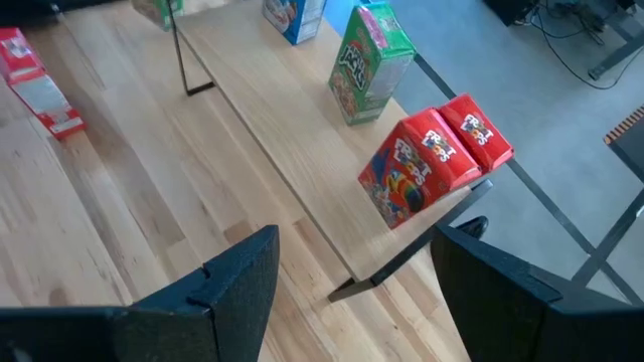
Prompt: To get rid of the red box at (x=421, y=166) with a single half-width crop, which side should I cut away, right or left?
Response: right

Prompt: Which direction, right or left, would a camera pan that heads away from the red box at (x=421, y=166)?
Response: left

